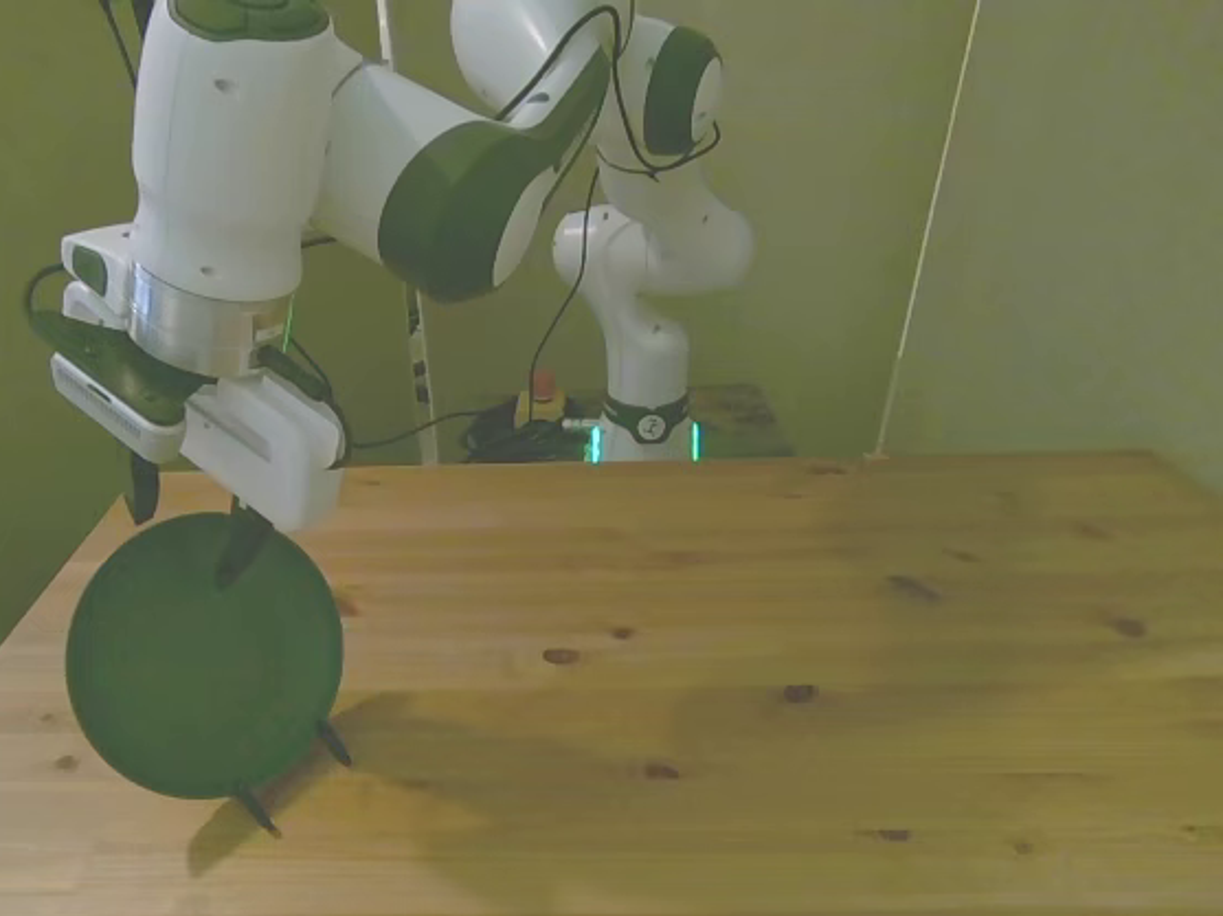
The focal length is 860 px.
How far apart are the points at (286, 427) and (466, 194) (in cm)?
15.2
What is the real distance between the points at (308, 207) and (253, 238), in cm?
3.3
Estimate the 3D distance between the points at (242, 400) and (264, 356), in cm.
2.7
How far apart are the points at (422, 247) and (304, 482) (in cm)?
14.1
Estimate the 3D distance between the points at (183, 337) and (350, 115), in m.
0.14
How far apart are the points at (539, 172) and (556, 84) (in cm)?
9.8
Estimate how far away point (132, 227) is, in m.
0.43
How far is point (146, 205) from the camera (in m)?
0.41
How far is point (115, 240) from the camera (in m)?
0.47
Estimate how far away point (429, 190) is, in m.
0.43
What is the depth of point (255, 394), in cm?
46.1
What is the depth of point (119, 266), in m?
0.44
